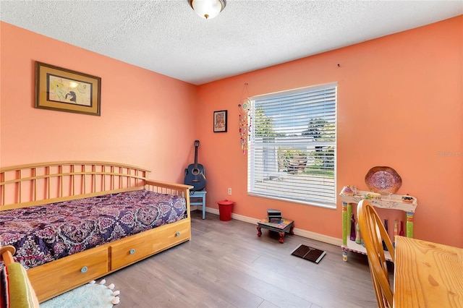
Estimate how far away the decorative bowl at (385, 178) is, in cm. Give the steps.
Endpoints: (364, 179), (402, 179)
Real span ≈ 39.0 cm
Apparent span = 402 - 364 = 38 px
Focal length ≈ 210 px
Depth = focal length · real span / apparent span = 210 · 39.0 / 38 = 215.5 cm
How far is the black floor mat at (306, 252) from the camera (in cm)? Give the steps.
Endpoints: (295, 248), (323, 258)
Real span ≈ 31.4 cm
Apparent span = √((323 - 295)² + (258 - 248)²) = 30 px
Depth = focal length · real span / apparent span = 210 · 31.4 / 30 = 219.8 cm
